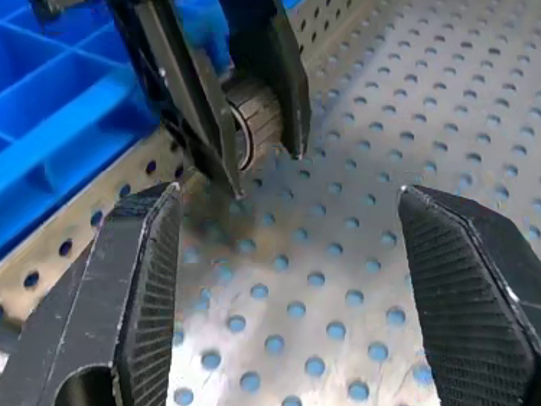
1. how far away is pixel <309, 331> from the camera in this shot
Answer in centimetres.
19.8 centimetres from the camera.
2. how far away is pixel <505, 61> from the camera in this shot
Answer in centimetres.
30.9 centimetres from the camera.
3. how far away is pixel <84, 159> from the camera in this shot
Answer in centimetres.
19.0 centimetres from the camera.
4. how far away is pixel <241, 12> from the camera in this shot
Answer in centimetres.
21.5 centimetres from the camera.
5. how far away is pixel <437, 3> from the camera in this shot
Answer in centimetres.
35.5 centimetres from the camera.
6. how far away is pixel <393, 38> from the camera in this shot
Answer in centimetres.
32.6 centimetres from the camera.
